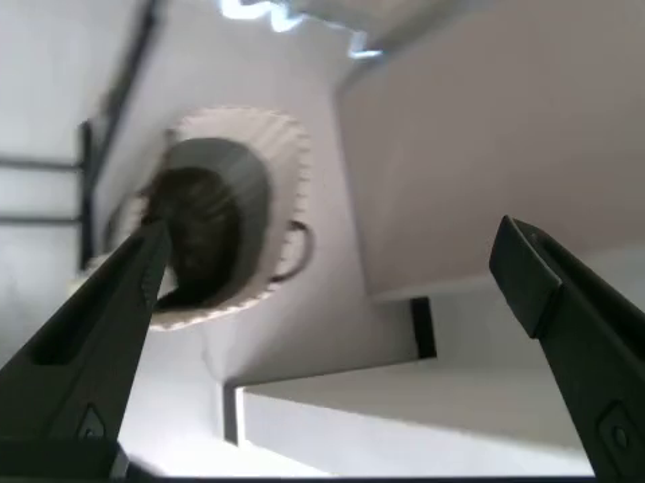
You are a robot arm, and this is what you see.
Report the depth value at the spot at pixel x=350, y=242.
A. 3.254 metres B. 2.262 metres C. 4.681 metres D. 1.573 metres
D
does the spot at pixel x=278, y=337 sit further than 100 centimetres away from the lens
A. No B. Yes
B
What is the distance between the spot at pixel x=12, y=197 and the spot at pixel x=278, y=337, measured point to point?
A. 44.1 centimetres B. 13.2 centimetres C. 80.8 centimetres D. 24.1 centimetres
C
